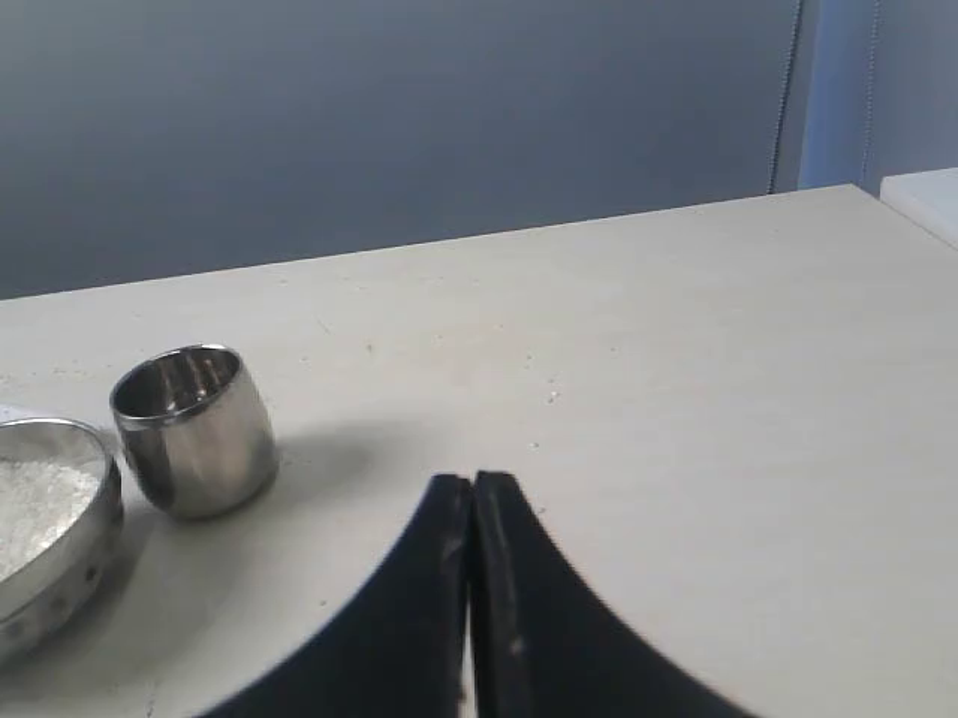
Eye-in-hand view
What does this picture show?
It shows a robot gripper's view of a light-coloured table with a metal cup and a metal dish on the left side.
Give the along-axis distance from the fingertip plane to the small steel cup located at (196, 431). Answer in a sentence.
The forward offset of the small steel cup located at (196, 431) from the gripper's fingertips along the gripper's axis is 227 millimeters.
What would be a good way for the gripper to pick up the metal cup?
Pinch it by the rim.
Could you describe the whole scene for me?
A pale tabletop stretches across the view, with a shiny metal cup and part of a round metal dish at the left. Dark gripper fingers reach in from the bottom centre. Behind the table is a plain grey-blue backdrop.
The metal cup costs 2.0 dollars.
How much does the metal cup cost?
2.0 dollars
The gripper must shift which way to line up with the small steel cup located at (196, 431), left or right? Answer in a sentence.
Relative to the gripper, the small steel cup located at (196, 431) is on the left.
